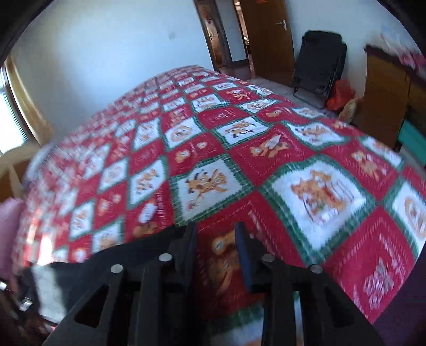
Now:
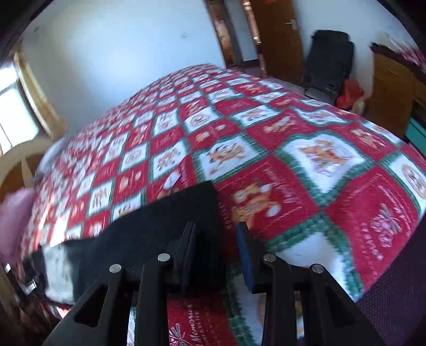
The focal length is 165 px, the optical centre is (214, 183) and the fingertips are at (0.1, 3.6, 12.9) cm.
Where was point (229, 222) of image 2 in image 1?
[206, 277]
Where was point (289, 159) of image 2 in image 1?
[278, 201]
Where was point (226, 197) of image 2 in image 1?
[203, 244]
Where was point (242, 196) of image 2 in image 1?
[221, 246]
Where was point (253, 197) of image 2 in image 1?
[232, 248]
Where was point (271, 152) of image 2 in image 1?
[257, 188]
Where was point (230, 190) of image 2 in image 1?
[209, 236]
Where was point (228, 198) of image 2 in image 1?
[205, 246]
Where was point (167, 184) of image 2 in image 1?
[142, 216]
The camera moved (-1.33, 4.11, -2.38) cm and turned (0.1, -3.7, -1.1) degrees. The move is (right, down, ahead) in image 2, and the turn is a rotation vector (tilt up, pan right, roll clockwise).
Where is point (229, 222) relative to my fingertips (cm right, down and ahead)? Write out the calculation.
In image 1: (206, 277)
Lens distortion: too large to triangulate
Depth by eye ≈ 14.1 cm
Right of the camera ≈ 1.3 cm
Down from the camera ≈ 3.5 cm
Offset = (right, down, depth) − fingertips = (1.3, 3.5, 14.1) − (0.1, 3.6, 12.9) = (1.2, -0.1, 1.2) cm
Would the fingertips close on that exact spot? maybe
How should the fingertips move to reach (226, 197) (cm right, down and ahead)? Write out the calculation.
In image 1: (203, 244)
Lens distortion: small
Corrected for the turn = (203, 244) rotated by (-0.1, 3.7, 1.1) degrees = (212, 244)
Shift in y = 244 − 197 = 47 px
Pixels from centre = 244 − 183 = 61 px
Depth = (focal length × move down − pixels from centre × move ahead) / shift = (165 × 4.11 − 61 × (-2.38)) / 47 = (678.15 − (-145.18)) / 47 = 823.33 / 47 = 17.5 cm
Right of the camera = (x − centre x) × depth / focal length = (226 − 214) × 17.5 / 165 = 1.3 cm
Down from the camera = (y − centre y) × depth / focal length = (197 − 183) × 17.5 / 165 = 1.5 cm
Offset = (right, down, depth) − fingertips = (1.3, 1.5, 17.5) − (0.1, 3.6, 12.9) = (1.2, -2.1, 4.6) cm
Would the fingertips close on that exact spot? no
